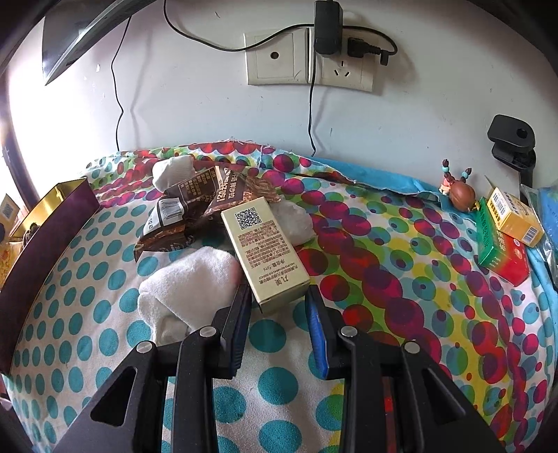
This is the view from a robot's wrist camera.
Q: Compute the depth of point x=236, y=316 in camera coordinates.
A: Approx. 8.6 centimetres
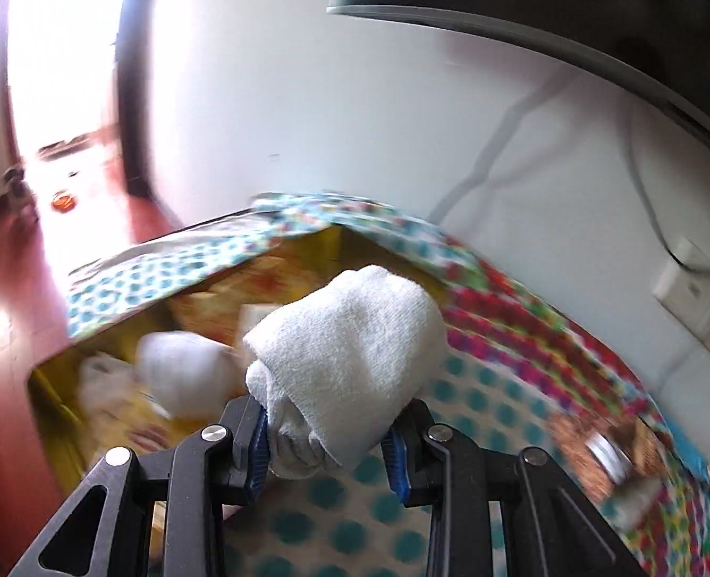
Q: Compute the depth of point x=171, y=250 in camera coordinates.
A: Approx. 58.8 centimetres
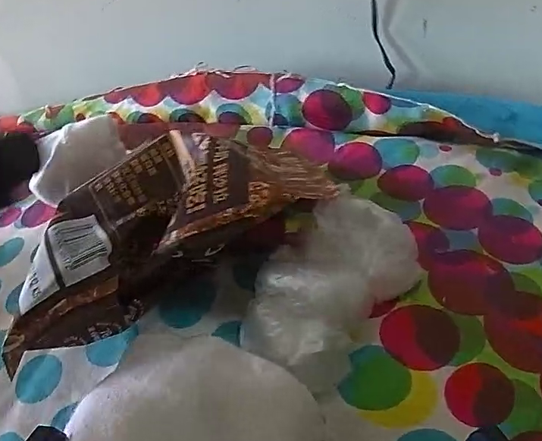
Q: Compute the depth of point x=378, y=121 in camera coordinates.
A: Approx. 24.3 centimetres
